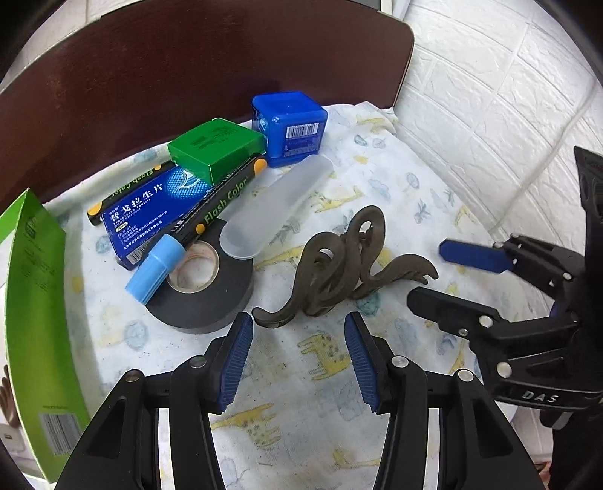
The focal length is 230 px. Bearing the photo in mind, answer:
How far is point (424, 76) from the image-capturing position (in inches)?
8.93

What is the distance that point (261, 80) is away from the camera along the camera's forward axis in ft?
0.558

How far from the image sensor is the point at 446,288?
163 mm

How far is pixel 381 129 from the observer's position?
26.7 centimetres

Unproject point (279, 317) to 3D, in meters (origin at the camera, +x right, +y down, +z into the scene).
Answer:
(-0.012, 0.035, 0.130)

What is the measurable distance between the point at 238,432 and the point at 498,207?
1.263 feet

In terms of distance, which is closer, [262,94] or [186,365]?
[186,365]

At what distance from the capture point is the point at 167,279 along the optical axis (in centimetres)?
11.8

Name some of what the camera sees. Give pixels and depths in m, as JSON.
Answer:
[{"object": "green box", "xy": [214, 150], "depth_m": 0.150}, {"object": "brown headboard", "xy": [188, 75], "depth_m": 0.130}, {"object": "translucent case", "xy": [271, 210], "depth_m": 0.150}, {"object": "giraffe-print cloth", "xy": [301, 414], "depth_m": 0.110}, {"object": "blue medicine box", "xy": [150, 210], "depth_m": 0.139}, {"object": "black tape roll", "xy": [199, 294], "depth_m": 0.119}]

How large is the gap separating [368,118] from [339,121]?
0.139 feet

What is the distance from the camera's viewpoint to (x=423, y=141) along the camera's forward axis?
0.978 ft

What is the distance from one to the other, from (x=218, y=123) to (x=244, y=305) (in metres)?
0.156

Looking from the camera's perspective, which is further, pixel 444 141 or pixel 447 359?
pixel 444 141

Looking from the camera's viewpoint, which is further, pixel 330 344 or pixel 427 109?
pixel 427 109

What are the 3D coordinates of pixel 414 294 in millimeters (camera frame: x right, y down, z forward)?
(61, 20, 112)

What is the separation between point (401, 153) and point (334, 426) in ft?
0.939

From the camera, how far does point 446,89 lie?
0.214 meters

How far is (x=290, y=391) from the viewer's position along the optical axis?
0.116 meters
